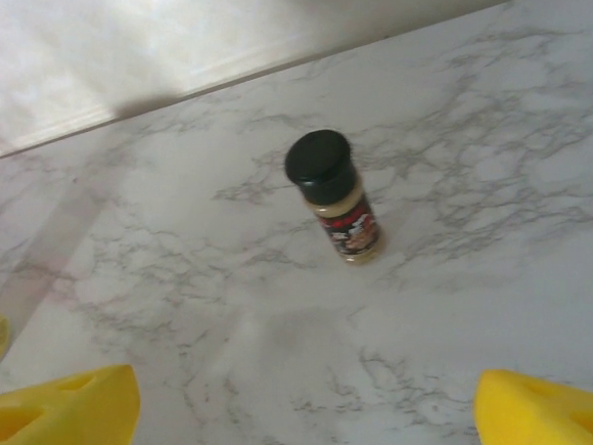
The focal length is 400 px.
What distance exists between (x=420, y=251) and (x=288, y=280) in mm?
103

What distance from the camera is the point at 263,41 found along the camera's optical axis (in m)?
0.451

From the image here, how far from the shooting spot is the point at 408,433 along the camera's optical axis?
0.755 ft

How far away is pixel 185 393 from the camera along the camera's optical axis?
0.976ft

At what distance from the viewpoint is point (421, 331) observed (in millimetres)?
258

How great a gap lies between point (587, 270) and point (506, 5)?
284 millimetres

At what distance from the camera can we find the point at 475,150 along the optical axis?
0.315 m

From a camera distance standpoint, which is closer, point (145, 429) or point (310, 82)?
point (145, 429)

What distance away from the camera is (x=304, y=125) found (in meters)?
0.406

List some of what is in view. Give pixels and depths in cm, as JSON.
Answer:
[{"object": "spice jar", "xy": [335, 194], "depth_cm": 23.3}, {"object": "table", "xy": [509, 138], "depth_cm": 31.0}]

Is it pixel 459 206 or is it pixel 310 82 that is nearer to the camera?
pixel 459 206

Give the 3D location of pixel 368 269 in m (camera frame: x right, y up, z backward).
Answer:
(0.053, -0.035, -0.296)

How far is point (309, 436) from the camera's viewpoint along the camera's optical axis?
0.819ft

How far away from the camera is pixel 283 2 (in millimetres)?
413

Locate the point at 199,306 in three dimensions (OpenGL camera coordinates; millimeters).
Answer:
(-80, -70, -335)

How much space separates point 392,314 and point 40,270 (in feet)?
1.262

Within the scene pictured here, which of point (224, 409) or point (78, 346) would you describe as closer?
point (224, 409)

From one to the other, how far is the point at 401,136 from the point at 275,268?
15.8 centimetres
